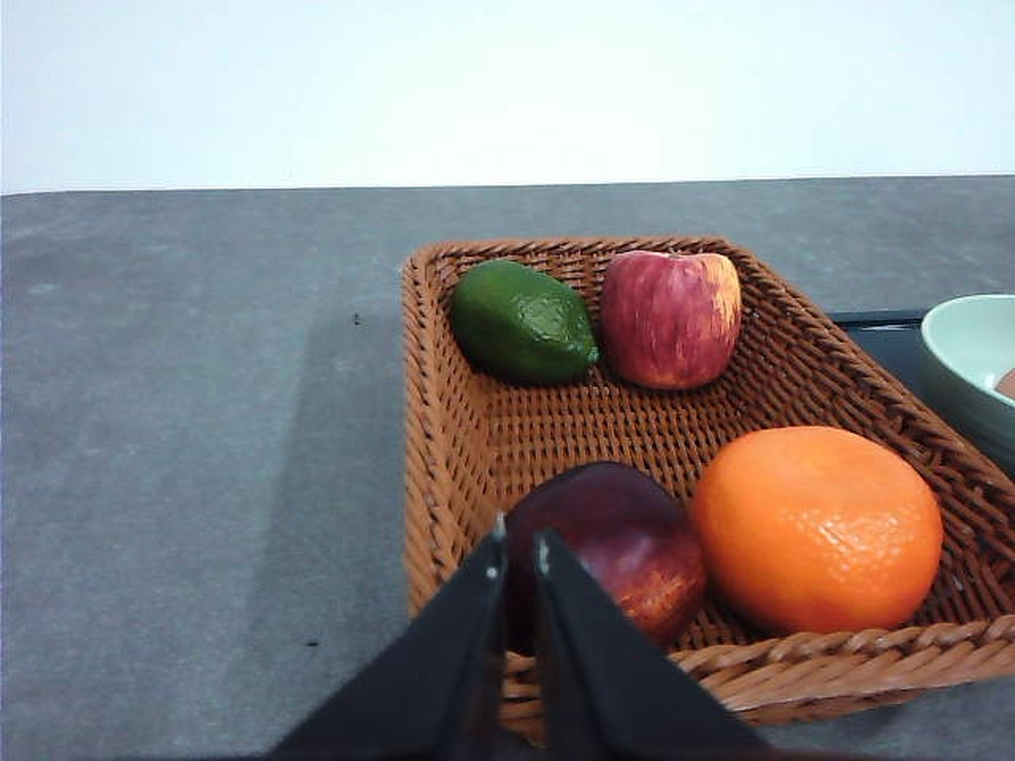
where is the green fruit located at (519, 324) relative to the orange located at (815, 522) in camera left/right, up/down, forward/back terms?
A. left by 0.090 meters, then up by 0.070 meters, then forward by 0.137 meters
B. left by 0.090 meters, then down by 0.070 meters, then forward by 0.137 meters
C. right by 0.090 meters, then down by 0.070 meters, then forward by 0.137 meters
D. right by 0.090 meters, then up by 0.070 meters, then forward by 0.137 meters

A. left by 0.090 meters, then up by 0.070 meters, then forward by 0.137 meters

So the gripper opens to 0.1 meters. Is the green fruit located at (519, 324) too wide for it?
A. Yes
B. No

B. No

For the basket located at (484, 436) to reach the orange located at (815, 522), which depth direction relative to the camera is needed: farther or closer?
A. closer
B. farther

A. closer

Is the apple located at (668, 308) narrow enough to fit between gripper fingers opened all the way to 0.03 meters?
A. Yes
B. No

B. No

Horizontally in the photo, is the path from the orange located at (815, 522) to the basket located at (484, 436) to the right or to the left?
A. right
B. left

B. left

